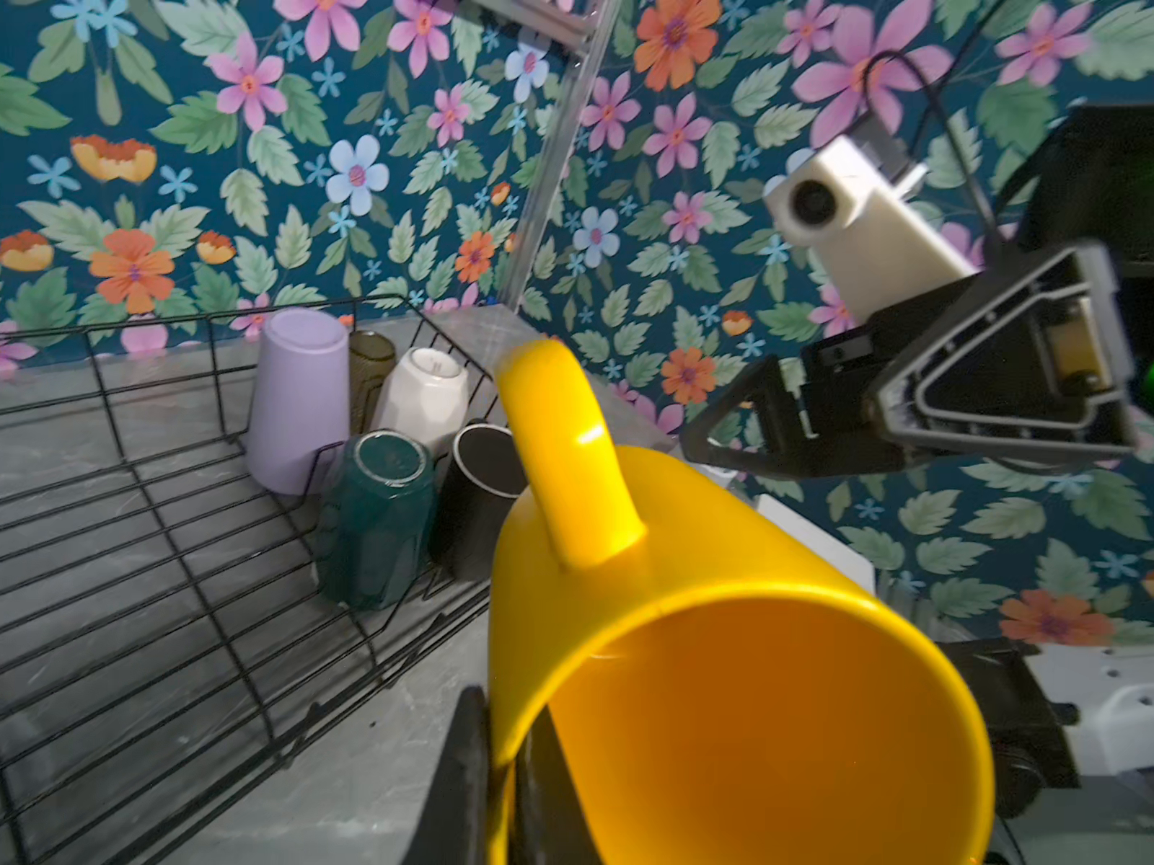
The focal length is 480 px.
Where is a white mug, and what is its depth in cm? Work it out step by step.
Location: (421, 406)
Opposite edges: (385, 380), (464, 415)
Size in pixels = sqrt((464 - 385)^2 + (415 - 380)^2) = 86 px
Actual size ≈ 7.3 cm
Depth = focal length * actual size / size in pixels = 480 * 7.3 / 86 = 40.7 cm
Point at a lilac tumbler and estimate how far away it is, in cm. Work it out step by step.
Location: (301, 416)
Opposite edges: (287, 494), (318, 310)
Size in pixels = sqrt((318 - 287)^2 + (494 - 310)^2) = 187 px
Actual size ≈ 14.5 cm
Depth = focal length * actual size / size in pixels = 480 * 14.5 / 187 = 37.2 cm
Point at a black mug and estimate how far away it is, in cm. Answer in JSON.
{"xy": [459, 551], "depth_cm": 39.1}
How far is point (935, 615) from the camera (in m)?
0.628
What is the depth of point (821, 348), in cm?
25.7
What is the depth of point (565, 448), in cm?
8.0
